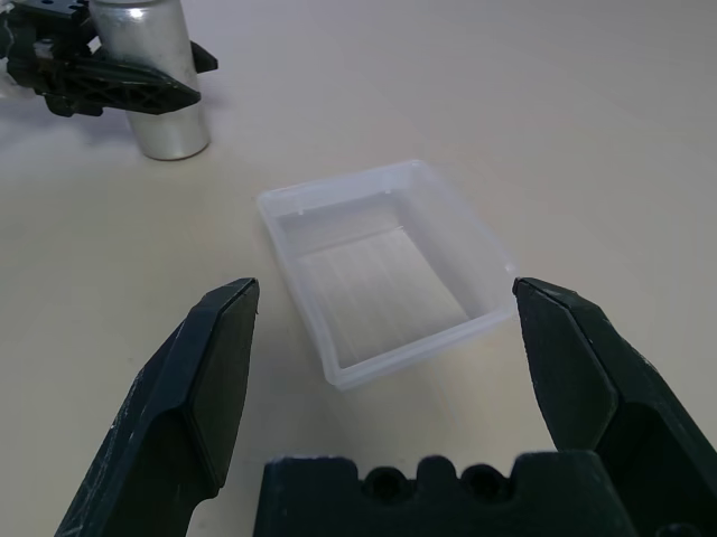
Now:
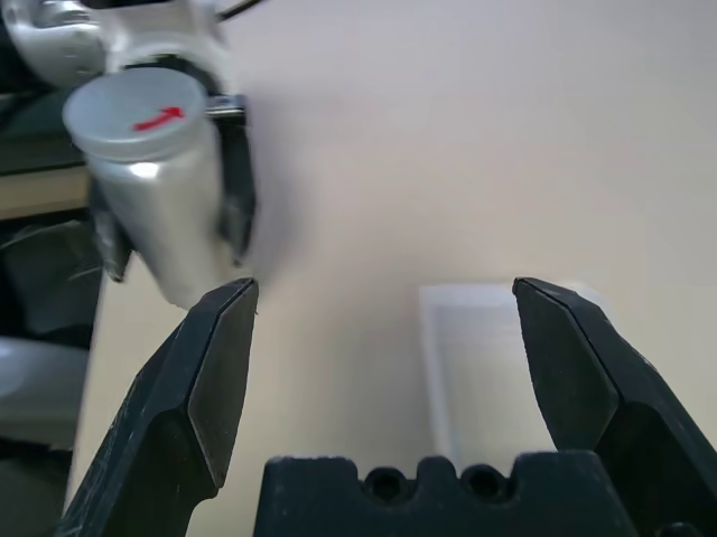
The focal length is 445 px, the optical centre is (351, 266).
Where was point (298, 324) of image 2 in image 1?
[151, 287]
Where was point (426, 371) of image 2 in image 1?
[309, 291]
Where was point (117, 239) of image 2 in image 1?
moved
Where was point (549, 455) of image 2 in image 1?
on the gripper
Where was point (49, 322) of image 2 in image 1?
out of view
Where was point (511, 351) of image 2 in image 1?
[386, 251]
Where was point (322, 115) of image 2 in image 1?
hidden
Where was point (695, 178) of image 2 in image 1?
[488, 91]
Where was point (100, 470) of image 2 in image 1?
on the gripper
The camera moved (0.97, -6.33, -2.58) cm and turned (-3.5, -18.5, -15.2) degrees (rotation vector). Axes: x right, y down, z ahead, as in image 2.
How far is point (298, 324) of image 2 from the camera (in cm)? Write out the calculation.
Same point in image 1: (151, 287)
Lens distortion: small
Corrected for the turn = (151, 287) rotated by (3.5, 18.5, 15.2) degrees = (310, 229)
Parallax in y = 229 − 324 = -95 px
Pixels from centre = 229 − 266 = -37 px
Depth = (focal length × move down − pixels from centre × move ahead) ÷ parallax = (445 × (-6.33) − (-37) × (-2.58)) ÷ (-95) = (-2816.85 − 95.46) ÷ (-95) = -2912.31 ÷ (-95) = 30.7 cm
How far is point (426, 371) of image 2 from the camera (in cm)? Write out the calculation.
Same point in image 1: (309, 291)
Lens distortion: small
Corrected for the turn = (309, 291) rotated by (3.5, 18.5, 15.2) degrees = (451, 271)
Parallax in y = 271 − 371 = -100 px
Pixels from centre = 271 − 266 = 5 px
Depth = (focal length × move down − pixels from centre × move ahead) ÷ parallax = (445 × (-6.33) − 5 × (-2.58)) ÷ (-100) = (-2816.85 − (-12.9)) ÷ (-100) = -2803.95 ÷ (-100) = 28.0 cm
